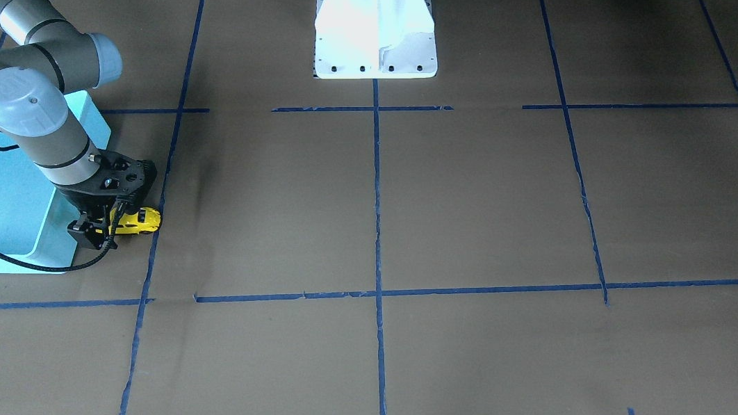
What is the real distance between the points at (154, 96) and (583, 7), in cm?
98.0
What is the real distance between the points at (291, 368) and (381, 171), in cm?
39.7
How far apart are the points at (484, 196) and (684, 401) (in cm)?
48.3
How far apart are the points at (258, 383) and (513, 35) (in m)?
0.907
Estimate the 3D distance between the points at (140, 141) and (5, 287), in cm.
33.8
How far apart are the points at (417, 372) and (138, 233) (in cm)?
54.8
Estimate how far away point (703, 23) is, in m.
1.135
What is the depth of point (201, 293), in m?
0.820
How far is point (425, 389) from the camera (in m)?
0.772
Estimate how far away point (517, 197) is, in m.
0.925
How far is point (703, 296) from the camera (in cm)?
85.7
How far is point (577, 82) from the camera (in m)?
1.054
